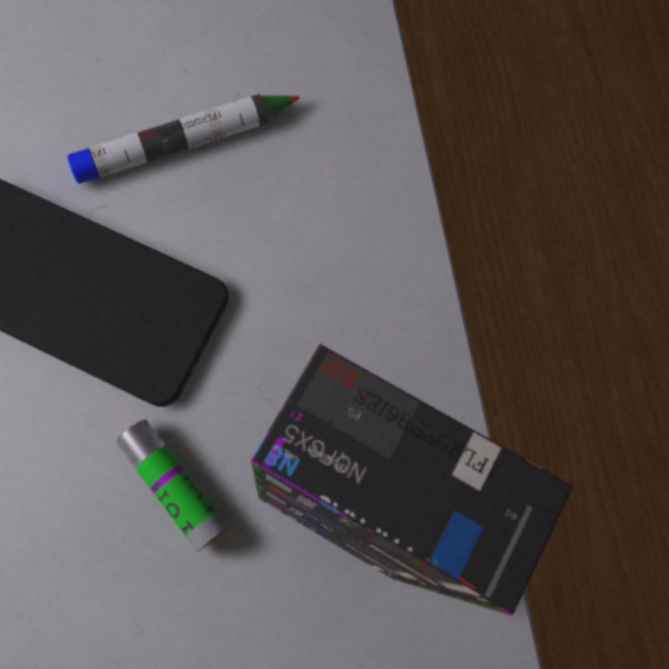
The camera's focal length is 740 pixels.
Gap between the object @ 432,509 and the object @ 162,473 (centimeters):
2
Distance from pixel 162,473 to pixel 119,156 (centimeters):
17
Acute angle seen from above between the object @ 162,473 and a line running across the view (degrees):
50
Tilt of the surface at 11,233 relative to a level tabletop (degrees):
0
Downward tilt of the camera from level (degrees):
74
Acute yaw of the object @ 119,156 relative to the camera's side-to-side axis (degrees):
21
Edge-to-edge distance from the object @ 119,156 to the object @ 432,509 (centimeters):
17
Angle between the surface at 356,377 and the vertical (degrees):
89
